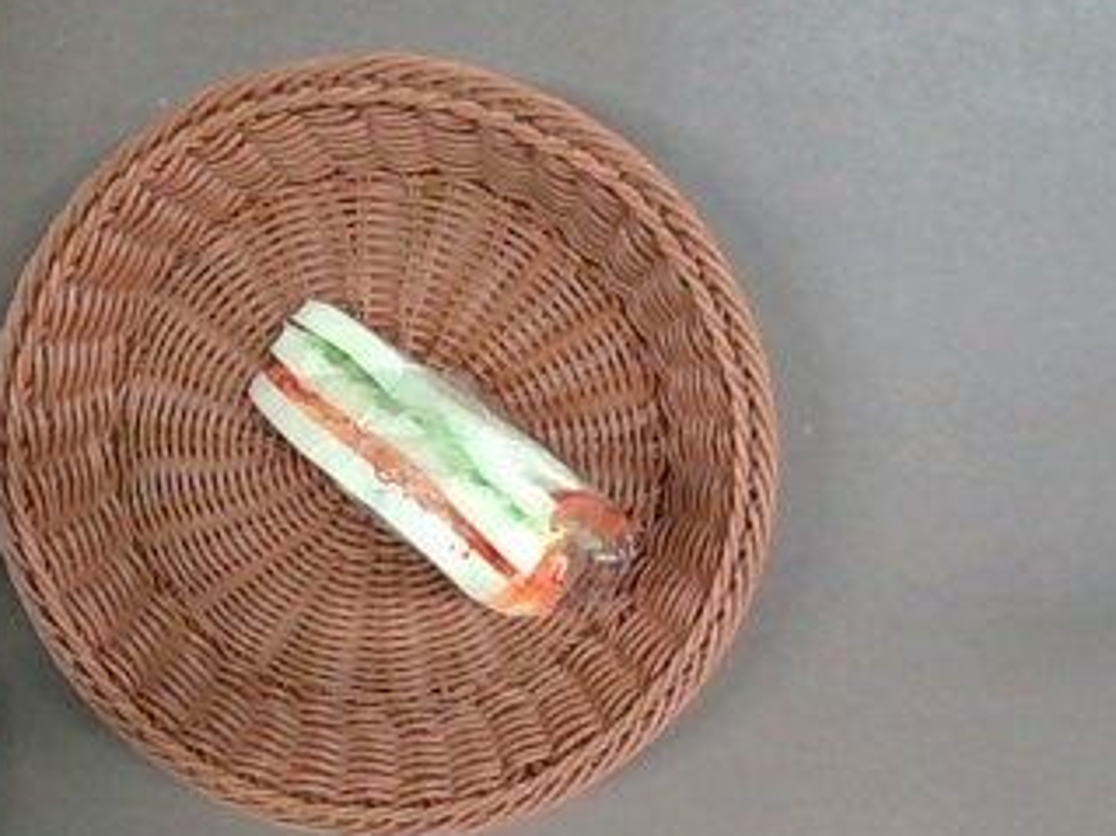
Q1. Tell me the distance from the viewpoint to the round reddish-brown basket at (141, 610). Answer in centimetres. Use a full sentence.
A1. Seen from the camera, the round reddish-brown basket at (141, 610) lies at a depth of 55.0 centimetres.

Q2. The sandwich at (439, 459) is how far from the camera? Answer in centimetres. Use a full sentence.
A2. The sandwich at (439, 459) has a depth from the camera of 45.3 centimetres.

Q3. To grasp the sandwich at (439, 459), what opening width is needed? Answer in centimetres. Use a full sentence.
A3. Side to side, the width of the sandwich at (439, 459) is about 5.3 centimetres.

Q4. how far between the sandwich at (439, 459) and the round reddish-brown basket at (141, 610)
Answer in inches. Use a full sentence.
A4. The sandwich at (439, 459) and the round reddish-brown basket at (141, 610) sit about 6.5 inches from each other.

